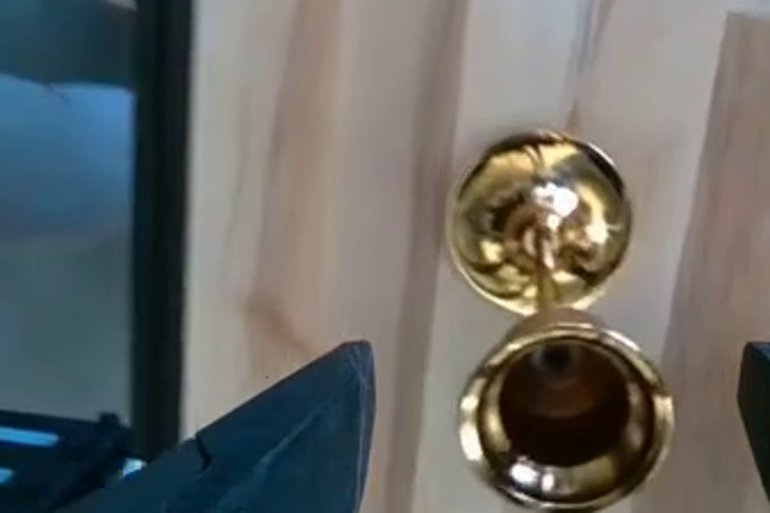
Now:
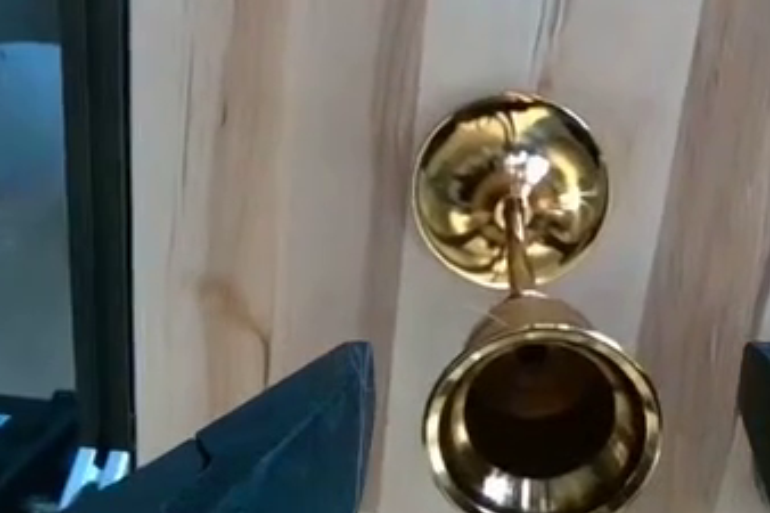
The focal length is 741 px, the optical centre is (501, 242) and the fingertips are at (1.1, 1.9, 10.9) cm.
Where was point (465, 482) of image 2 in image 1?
[497, 463]
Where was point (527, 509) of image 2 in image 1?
[550, 491]
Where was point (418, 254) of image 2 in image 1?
[452, 279]
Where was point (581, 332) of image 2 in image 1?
[599, 331]
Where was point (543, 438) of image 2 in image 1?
[567, 434]
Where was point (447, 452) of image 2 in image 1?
[482, 430]
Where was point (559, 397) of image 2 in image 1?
[580, 398]
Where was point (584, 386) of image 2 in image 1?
[603, 388]
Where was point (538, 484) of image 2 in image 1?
[561, 470]
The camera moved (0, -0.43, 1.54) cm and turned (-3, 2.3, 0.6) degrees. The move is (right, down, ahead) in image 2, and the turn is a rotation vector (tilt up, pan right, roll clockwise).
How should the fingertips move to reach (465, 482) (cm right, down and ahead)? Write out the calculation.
In image 1: (497, 463)
Lens distortion: small
Corrected for the turn = (497, 463) rotated by (3, -2.3, -0.6) degrees = (470, 422)
Disparity in y = 422 - 482 = -60 px
Pixels from centre = 422 - 242 = 180 px
Depth = (focal length · move down - pixels from centre · move ahead) / disparity = (741 · (-0.43) - 180 · 1.54) / (-60) = (-318.63 - 277.2) / (-60) = -595.83 / (-60) = 9.9 cm
Right of the camera = (x - centre x) · depth / focal length = (465 - 501) · 9.9 / 741 = -0.5 cm
Down from the camera = (y - centre y) · depth / focal length = (482 - 242) · 9.9 / 741 = 3.2 cm
From the fingertips = (right, down, depth) - fingertips = (-0.5, 3.2, 9.9) - (1.1, 1.9, 10.9) = (-1.6, 1.3, -1.0) cm
Is that point where the fingertips would close? yes
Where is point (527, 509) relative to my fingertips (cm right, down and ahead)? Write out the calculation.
In image 1: (550, 491)
Lens distortion: small
Corrected for the turn = (550, 491) rotated by (3, -2.3, -0.6) degrees = (522, 448)
Disparity in y = 448 - 509 = -61 px
Pixels from centre = 448 - 242 = 206 px
Depth = (focal length · move down - pixels from centre · move ahead) / disparity = (741 · (-0.43) - 206 · 1.54) / (-61) = (-318.63 - 317.24) / (-61) = -635.87 / (-61) = 10.4 cm
Right of the camera = (x - centre x) · depth / focal length = (527 - 501) · 10.4 / 741 = 0.4 cm
Down from the camera = (y - centre y) · depth / focal length = (509 - 242) · 10.4 / 741 = 3.7 cm
From the fingertips = (right, down, depth) - fingertips = (0.4, 3.7, 10.4) - (1.1, 1.9, 10.9) = (-0.7, 1.8, -0.5) cm
Is that point where the fingertips would close? maybe
